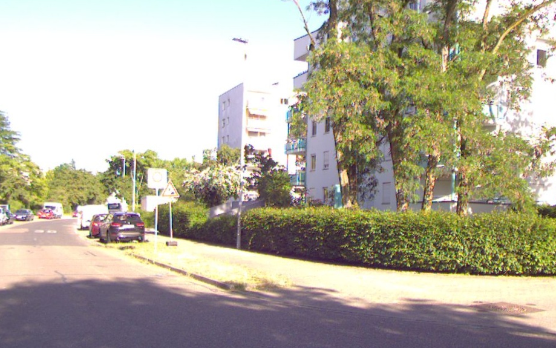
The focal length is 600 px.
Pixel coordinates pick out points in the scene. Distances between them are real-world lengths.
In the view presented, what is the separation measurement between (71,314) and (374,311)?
4.87 meters

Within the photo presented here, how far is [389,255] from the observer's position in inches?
647

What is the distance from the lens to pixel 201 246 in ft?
78.7

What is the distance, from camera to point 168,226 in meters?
37.1

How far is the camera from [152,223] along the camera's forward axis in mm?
40799

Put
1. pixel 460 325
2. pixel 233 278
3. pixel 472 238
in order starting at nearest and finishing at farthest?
pixel 460 325, pixel 233 278, pixel 472 238

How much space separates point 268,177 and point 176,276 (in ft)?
95.5

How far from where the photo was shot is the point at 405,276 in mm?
14569

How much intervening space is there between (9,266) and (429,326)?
11570 millimetres

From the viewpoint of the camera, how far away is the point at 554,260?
15.5 metres

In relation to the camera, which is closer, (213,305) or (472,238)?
(213,305)

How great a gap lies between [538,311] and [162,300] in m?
6.57

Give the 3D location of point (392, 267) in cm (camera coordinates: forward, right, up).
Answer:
(1610, 312, -245)

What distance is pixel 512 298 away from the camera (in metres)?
11.4

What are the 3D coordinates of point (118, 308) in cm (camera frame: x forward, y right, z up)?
(921, -250, -203)

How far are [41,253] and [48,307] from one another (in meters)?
11.1

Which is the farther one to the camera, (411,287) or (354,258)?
(354,258)

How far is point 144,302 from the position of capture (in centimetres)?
1001

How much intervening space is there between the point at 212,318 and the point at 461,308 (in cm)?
447

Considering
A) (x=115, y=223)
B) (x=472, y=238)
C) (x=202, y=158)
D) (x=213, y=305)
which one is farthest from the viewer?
(x=202, y=158)

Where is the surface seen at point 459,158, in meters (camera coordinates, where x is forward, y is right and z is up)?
(21.00, 6.35, 0.48)

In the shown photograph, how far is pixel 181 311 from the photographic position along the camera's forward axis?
30.0ft

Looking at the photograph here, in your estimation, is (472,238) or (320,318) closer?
(320,318)
